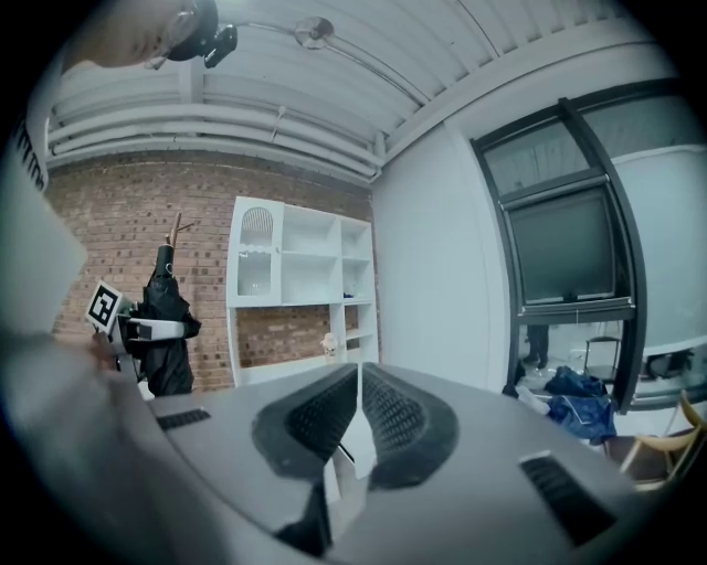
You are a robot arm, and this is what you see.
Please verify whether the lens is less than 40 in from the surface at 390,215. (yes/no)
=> No
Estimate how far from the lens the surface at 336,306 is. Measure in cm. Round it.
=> 122 cm from the camera.
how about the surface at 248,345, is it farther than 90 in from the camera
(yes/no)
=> No
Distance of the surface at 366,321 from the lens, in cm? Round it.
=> Somewhere near 136 cm.
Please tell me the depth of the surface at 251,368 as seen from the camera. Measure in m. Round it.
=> Maybe 0.98 m.
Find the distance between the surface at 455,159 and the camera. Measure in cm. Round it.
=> Looks like 100 cm.
